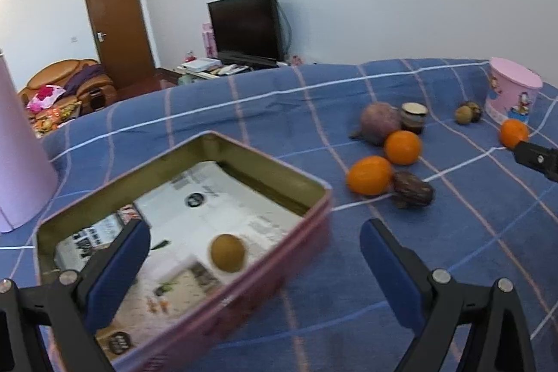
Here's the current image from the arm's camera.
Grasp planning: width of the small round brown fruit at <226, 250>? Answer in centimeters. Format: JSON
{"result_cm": 2.5}
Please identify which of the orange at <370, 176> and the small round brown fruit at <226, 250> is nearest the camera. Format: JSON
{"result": "small round brown fruit"}
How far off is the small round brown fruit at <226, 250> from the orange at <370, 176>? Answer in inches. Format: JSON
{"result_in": 5.2}
